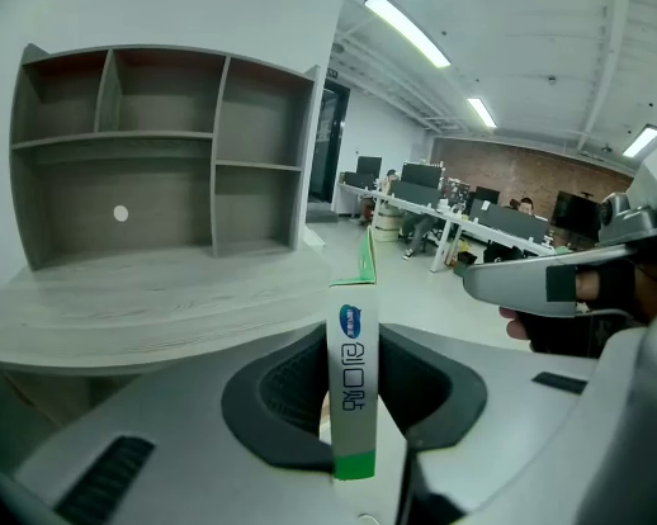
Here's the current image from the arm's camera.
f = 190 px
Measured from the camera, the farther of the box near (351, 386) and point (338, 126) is point (338, 126).
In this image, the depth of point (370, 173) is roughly 2.92 meters.
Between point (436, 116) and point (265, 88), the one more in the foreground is point (265, 88).
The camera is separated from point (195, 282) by 0.41 meters.
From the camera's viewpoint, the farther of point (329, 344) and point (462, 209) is point (462, 209).
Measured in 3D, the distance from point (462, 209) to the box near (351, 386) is 2.62 meters.
